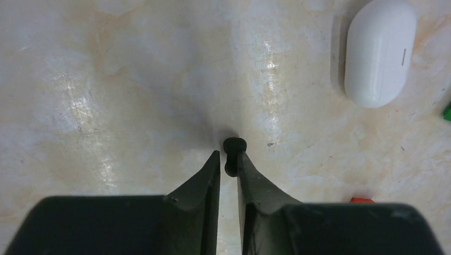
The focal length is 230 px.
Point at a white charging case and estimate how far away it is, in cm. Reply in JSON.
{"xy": [382, 28], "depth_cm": 12.8}
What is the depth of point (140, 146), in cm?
14.8
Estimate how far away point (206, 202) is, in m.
0.07
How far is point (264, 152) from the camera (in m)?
0.17
